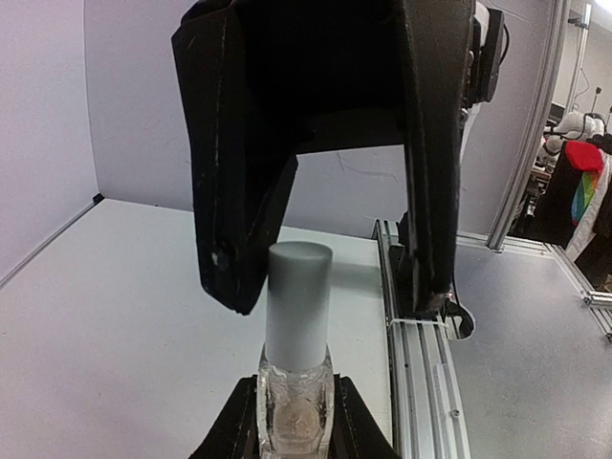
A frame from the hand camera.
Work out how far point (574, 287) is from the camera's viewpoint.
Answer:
58.9 centimeters
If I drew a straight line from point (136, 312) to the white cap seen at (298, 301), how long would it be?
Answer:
48.3 centimeters
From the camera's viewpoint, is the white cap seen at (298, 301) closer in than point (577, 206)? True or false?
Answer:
True
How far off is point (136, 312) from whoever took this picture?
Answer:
46.4 centimeters
